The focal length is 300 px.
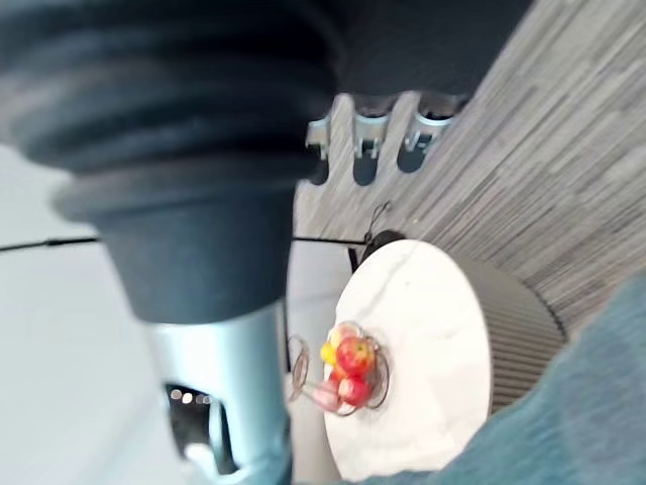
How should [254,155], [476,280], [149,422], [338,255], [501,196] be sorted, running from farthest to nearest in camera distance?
[338,255], [501,196], [149,422], [476,280], [254,155]

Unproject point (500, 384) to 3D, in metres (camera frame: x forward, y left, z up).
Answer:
(0.491, -0.302, -0.213)

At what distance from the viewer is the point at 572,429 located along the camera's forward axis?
100mm

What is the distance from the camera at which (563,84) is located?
807 millimetres

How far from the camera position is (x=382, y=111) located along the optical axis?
0.115 meters

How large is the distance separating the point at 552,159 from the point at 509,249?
0.836 ft

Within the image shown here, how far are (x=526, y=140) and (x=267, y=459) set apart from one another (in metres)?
1.092

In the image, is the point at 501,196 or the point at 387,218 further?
the point at 387,218

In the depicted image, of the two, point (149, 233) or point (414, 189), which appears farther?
point (414, 189)

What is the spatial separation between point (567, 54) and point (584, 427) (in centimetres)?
112.4

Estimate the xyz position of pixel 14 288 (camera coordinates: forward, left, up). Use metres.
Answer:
(0.818, 0.829, -0.094)

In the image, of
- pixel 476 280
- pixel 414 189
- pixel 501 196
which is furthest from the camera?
pixel 414 189

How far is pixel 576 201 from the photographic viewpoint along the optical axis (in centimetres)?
70.5

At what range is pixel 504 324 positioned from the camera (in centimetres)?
55.1

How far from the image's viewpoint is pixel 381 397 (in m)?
0.712

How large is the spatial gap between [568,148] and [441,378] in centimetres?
66.8

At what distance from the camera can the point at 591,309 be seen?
2.040ft

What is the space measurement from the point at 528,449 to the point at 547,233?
32.42 inches

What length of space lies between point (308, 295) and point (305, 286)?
0.161 ft

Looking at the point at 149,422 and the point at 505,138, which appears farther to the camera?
the point at 505,138

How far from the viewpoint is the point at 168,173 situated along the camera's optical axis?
4.1 cm

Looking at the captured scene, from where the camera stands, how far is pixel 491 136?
1005 millimetres

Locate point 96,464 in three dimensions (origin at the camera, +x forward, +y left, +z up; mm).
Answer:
(670, 494, -474)
